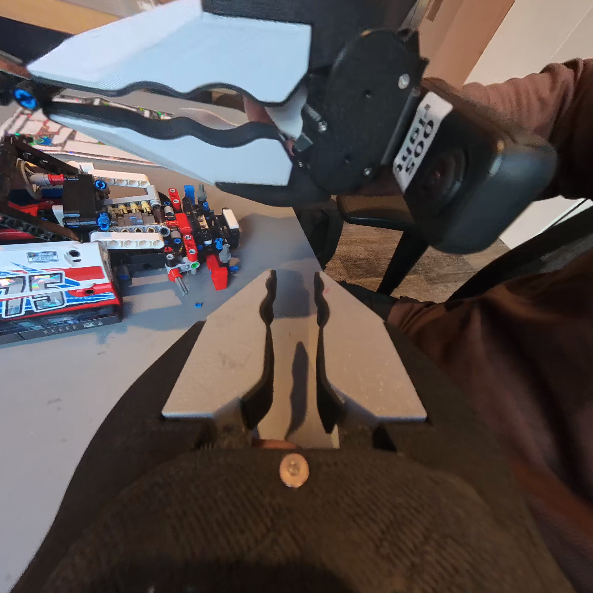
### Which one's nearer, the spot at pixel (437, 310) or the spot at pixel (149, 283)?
the spot at pixel (149, 283)

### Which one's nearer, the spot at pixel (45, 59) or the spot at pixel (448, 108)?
the spot at pixel (45, 59)

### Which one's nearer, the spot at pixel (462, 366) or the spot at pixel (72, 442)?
the spot at pixel (72, 442)

